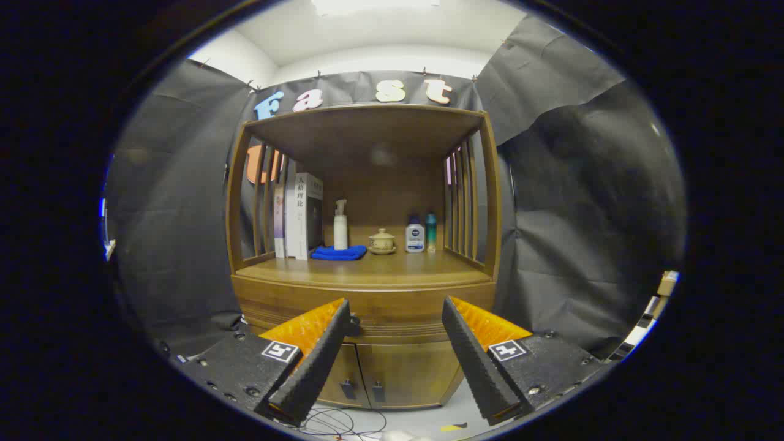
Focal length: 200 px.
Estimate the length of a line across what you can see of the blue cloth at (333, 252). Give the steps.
Real size: about 14.8 cm
Edge pixels: (313, 252), (365, 252)
Size in pixels = 365 - 313 = 52 px
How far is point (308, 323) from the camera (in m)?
0.099
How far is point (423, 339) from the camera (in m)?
0.311
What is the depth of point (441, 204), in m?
0.683
